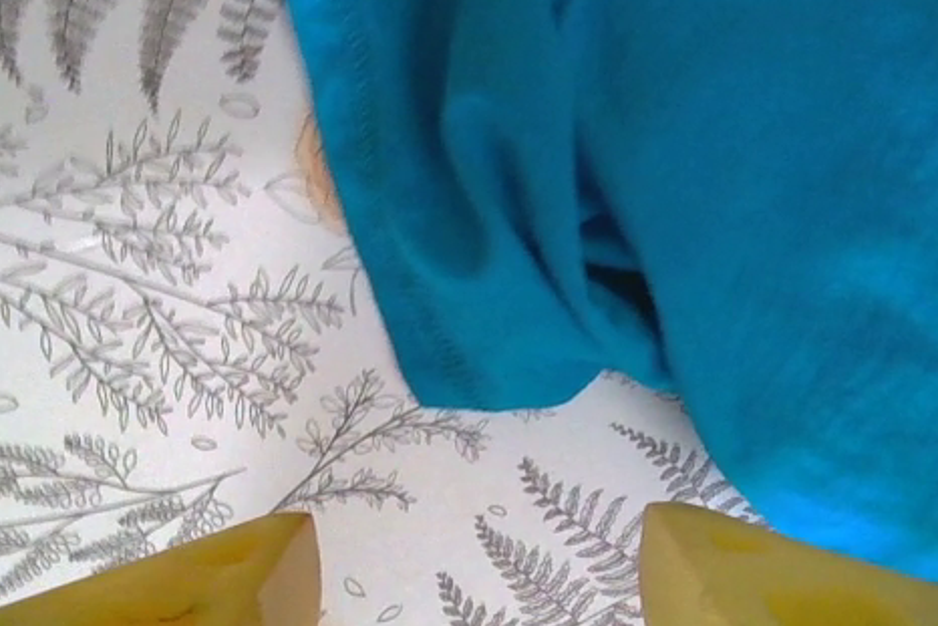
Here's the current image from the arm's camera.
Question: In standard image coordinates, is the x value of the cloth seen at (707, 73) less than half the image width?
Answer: no

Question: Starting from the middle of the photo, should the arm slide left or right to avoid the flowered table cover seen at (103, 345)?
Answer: right

